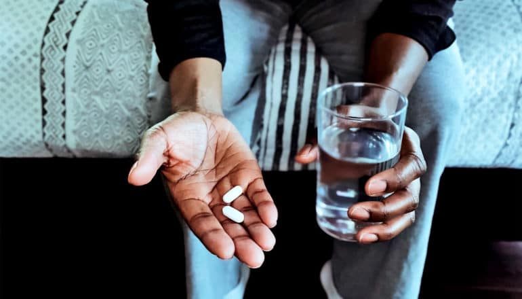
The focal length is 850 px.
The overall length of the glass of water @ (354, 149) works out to 12cm.
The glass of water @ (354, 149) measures 6cm across.
